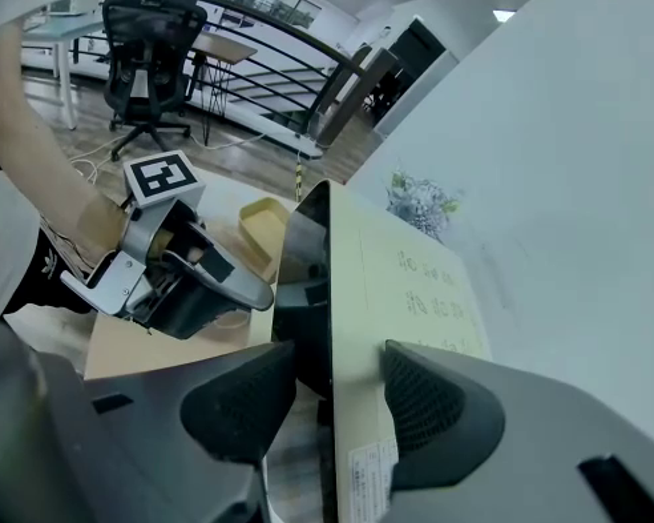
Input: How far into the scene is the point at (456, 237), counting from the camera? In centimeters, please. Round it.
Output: The point at (456, 237) sits about 41 cm away.
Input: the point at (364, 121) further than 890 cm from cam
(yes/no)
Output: no
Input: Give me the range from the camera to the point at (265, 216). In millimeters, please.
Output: 434 mm, roughly.
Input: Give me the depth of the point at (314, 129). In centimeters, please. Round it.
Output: I'd say 199 cm.
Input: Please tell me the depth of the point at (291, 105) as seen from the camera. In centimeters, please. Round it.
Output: Somewhere near 168 cm.
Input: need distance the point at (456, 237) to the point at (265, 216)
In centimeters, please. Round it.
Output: Looks like 45 cm.
